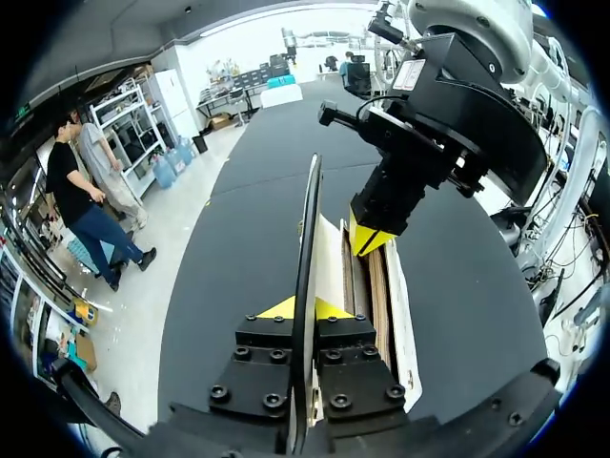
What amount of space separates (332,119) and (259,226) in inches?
13.52

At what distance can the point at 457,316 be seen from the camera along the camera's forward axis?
21.8cm

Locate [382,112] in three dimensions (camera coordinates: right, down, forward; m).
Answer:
(0.046, -0.069, 0.100)

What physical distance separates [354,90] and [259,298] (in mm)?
4441

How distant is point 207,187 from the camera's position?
2403 mm

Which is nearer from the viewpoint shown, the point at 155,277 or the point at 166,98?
the point at 155,277

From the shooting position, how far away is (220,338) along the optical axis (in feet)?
0.884

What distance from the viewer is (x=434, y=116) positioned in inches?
3.01

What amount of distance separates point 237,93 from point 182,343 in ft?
17.145

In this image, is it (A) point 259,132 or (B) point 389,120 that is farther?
(A) point 259,132

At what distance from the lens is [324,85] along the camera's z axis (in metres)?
1.807

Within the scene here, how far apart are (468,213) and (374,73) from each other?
4560mm

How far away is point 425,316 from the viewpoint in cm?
23.7

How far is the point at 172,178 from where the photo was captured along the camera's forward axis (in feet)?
9.164

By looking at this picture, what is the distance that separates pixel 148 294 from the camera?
1.342m

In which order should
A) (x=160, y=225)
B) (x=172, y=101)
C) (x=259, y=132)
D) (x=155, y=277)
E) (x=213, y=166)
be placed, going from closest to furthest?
(x=259, y=132) < (x=155, y=277) < (x=160, y=225) < (x=213, y=166) < (x=172, y=101)

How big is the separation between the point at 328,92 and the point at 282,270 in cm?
165.2

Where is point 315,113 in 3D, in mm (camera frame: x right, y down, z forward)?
(61, -624, 976)

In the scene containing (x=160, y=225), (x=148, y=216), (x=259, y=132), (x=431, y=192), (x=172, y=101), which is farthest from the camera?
(x=172, y=101)

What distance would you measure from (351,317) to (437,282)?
0.264m

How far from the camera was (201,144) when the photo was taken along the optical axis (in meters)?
3.437

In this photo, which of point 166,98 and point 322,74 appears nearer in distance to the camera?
point 166,98

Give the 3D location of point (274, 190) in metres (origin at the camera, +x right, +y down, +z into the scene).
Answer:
(-0.077, -0.096, 0.514)
